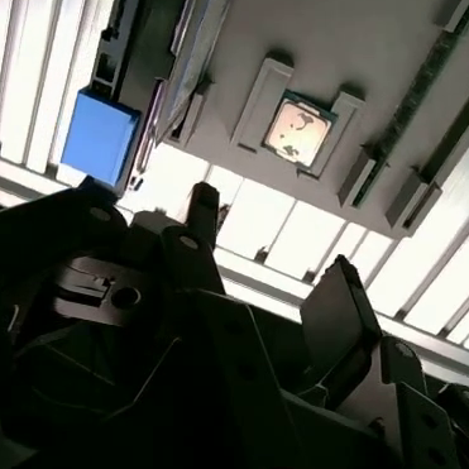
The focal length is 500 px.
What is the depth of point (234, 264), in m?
0.38
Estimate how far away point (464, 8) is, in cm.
25.2
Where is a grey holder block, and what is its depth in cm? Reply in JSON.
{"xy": [274, 75], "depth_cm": 28.8}
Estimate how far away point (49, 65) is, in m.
0.31
